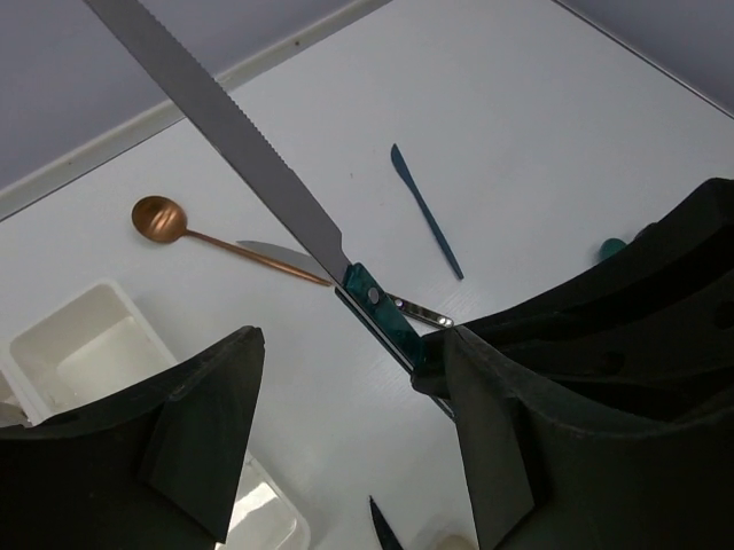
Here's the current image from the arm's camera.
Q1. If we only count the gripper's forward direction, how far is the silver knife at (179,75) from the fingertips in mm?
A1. 18 mm

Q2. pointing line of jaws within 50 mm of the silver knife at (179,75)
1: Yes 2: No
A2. 2

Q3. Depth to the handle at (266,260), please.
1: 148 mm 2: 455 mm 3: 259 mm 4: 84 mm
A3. 2

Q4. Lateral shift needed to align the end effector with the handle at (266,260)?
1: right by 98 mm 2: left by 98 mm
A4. 2

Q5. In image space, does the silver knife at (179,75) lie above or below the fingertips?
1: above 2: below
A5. 1

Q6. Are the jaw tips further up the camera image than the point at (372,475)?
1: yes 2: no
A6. 1

